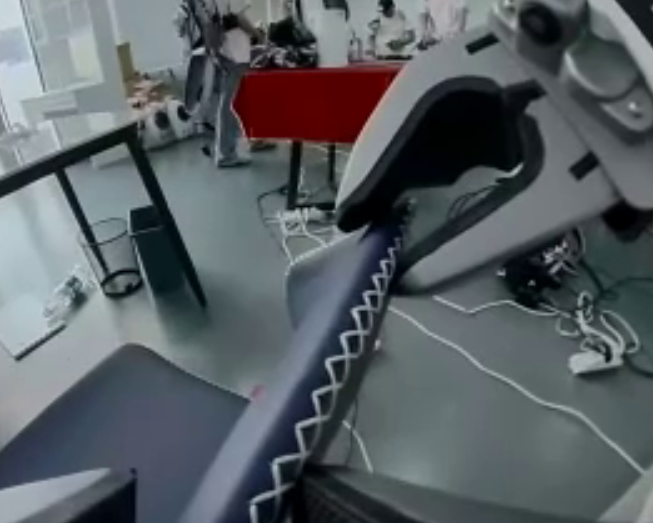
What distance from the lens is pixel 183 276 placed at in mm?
1478

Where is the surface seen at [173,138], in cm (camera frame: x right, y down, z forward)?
(-151.1, -129.7, 357.3)

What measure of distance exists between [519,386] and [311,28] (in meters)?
1.602

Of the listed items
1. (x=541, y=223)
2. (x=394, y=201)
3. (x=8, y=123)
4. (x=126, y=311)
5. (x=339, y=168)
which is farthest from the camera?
(x=8, y=123)

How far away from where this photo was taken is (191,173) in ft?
9.009

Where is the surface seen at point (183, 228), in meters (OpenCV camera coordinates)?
(-0.766, -0.186, 1.951)

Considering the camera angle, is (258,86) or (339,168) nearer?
(258,86)

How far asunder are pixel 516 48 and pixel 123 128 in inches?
39.38

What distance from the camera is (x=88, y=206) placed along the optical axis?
2308 millimetres

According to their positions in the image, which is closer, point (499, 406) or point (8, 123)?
point (499, 406)

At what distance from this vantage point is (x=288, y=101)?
5.194 feet

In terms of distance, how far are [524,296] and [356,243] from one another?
151.6 cm

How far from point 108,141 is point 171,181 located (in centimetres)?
185.8

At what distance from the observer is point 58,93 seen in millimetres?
2689

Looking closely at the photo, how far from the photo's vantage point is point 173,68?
14.262 ft

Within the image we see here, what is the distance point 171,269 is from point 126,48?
3.834m

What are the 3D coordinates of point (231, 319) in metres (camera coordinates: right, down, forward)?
(-0.341, 0.212, 1.340)

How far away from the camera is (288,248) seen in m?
1.774

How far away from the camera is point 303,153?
117.02 inches

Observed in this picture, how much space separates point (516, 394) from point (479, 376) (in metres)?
0.126

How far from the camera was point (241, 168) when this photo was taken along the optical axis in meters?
2.792

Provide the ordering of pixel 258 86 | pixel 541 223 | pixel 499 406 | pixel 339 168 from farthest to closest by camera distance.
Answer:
pixel 339 168
pixel 258 86
pixel 499 406
pixel 541 223

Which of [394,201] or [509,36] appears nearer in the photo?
[509,36]
